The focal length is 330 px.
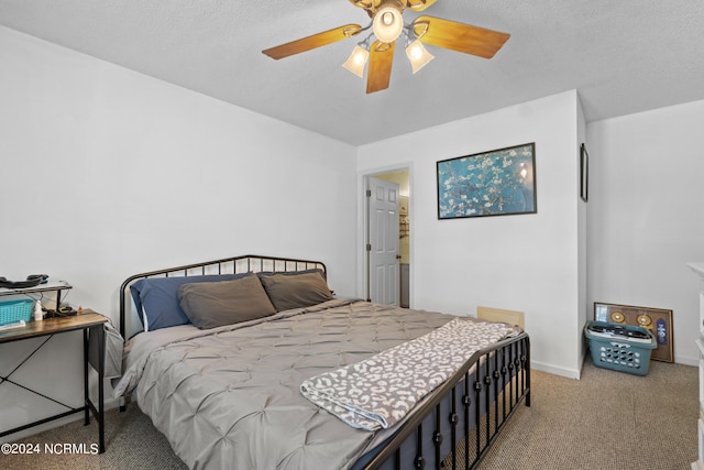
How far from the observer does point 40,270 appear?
212cm

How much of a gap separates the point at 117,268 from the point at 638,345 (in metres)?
4.34

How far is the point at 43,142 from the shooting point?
215cm

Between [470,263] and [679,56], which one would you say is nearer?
[679,56]

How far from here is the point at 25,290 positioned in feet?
6.13

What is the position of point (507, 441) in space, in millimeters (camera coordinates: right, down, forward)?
(926, 1230, 1952)

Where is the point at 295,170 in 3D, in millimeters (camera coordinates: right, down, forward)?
(-646, -740, 3740)

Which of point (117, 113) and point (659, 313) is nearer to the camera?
point (117, 113)

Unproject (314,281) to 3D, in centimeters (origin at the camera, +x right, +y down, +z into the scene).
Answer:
(-37, 45, 318)

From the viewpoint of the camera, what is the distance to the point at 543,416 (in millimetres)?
2234

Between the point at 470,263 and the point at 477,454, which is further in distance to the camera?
the point at 470,263

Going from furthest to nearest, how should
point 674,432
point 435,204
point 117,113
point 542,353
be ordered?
1. point 435,204
2. point 542,353
3. point 117,113
4. point 674,432

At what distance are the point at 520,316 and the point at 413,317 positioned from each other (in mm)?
1368

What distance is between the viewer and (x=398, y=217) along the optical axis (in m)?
5.35

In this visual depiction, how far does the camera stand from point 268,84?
9.10 ft

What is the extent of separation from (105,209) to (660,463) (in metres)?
3.79

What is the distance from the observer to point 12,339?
5.33 ft

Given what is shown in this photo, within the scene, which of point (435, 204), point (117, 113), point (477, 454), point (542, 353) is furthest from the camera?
point (435, 204)

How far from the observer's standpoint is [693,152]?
319 cm

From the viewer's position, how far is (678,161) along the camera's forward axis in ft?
10.7

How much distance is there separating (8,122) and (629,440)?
4257mm

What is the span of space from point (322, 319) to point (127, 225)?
5.41 feet

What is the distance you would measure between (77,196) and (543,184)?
3.81 m
